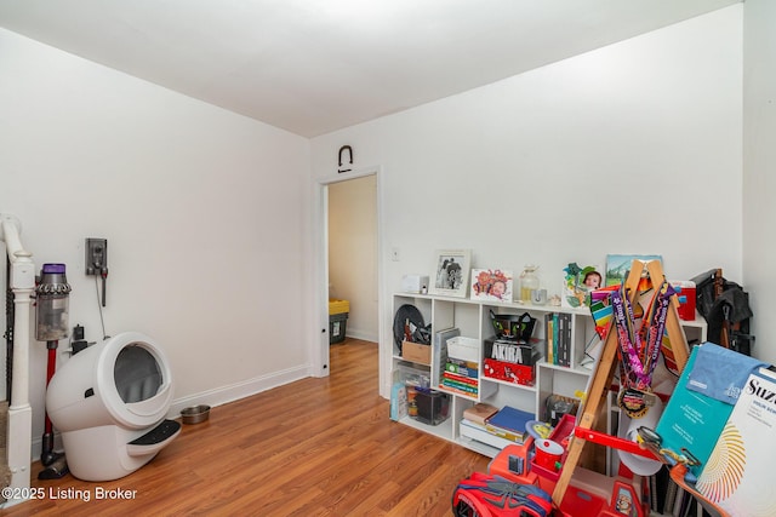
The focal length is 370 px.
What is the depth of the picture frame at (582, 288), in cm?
218.2
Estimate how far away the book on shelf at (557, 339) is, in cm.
215.0
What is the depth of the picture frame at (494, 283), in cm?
251.6
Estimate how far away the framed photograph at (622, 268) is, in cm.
214.6
